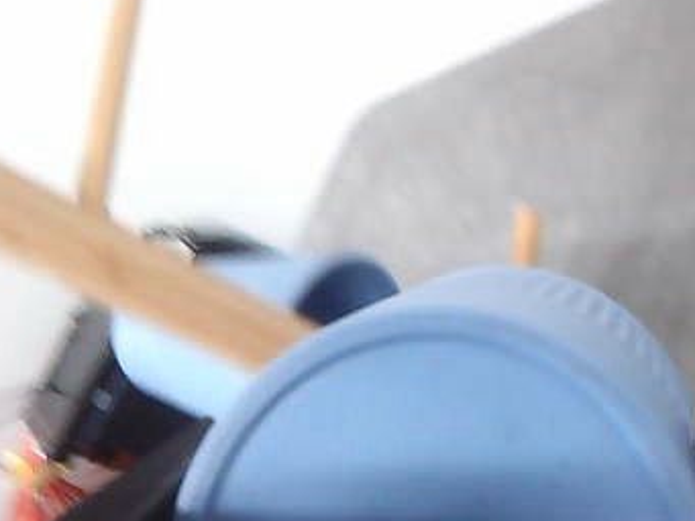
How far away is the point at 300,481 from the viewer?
0.097 m

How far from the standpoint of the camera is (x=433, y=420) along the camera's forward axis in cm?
9.3

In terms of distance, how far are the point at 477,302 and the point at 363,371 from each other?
0.046ft

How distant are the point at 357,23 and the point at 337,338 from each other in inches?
36.56

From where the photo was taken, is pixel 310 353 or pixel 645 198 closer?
pixel 310 353

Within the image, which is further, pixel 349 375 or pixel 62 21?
pixel 62 21

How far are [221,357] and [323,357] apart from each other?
0.213 meters

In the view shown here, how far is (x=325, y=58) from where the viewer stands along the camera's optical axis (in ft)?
3.543

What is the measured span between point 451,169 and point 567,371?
74.9cm

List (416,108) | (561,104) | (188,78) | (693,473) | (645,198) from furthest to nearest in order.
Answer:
1. (188,78)
2. (416,108)
3. (561,104)
4. (645,198)
5. (693,473)

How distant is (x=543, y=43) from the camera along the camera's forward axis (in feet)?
2.605

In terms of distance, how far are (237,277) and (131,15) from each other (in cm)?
10.9

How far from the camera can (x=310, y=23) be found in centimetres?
103.6

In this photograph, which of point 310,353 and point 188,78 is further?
point 188,78

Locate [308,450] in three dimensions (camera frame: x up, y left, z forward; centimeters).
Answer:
(-2.0, 0.4, 9.7)

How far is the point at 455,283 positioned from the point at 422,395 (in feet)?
0.079

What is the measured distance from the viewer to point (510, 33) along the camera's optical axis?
0.858 metres

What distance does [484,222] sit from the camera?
0.733m

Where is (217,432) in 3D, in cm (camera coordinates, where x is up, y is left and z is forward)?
(-1.8, 1.4, 10.1)

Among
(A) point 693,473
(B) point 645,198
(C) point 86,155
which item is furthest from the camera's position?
(B) point 645,198

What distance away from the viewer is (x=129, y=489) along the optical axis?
0.107 meters

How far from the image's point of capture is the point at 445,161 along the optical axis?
2.785 feet

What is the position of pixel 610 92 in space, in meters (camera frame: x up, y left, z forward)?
(0.124, -0.194, 0.661)
